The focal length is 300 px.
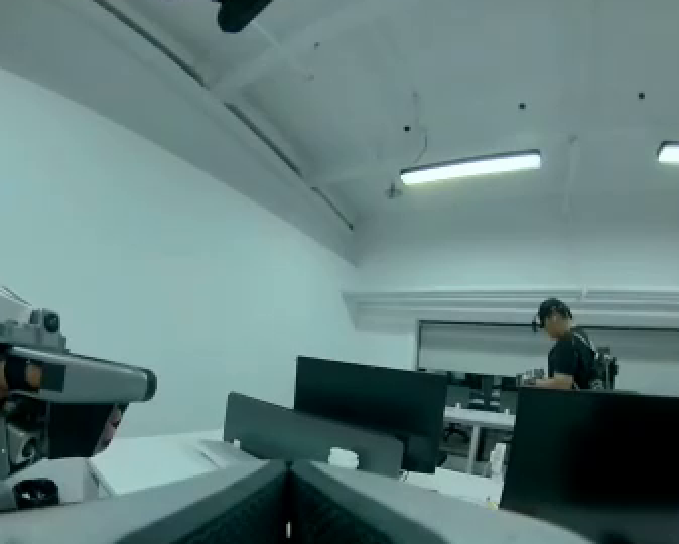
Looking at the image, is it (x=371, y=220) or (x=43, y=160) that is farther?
(x=371, y=220)

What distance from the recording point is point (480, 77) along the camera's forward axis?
2.327m

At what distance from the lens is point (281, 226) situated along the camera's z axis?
314.5 cm

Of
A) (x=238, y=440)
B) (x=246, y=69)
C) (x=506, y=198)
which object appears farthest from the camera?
(x=506, y=198)

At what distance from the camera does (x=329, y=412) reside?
1.156 m

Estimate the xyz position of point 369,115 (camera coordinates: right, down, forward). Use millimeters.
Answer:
(322, -1533, 2894)

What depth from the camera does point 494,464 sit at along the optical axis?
3.895ft

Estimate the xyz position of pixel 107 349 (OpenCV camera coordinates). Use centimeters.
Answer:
(-137.5, 44.1, 145.3)

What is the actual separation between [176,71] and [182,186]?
38.85 inches

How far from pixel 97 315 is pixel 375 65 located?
109.24 inches

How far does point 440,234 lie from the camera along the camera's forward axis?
13.577ft

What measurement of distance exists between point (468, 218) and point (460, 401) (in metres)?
2.371

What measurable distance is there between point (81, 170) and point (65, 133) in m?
0.255

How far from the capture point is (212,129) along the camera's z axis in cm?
244.4

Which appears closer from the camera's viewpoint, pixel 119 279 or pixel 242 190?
pixel 119 279

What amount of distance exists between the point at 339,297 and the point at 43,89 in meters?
3.666

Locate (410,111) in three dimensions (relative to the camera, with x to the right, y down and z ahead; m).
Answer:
(0.695, -1.528, 2.797)

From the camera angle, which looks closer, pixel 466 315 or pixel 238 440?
pixel 238 440

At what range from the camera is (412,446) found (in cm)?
99.1

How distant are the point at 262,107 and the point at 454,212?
274.5 cm

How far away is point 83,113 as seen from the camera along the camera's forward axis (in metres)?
1.433

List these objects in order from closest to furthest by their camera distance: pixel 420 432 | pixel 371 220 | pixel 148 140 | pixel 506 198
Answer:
1. pixel 420 432
2. pixel 148 140
3. pixel 506 198
4. pixel 371 220

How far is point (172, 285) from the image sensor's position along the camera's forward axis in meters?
1.923
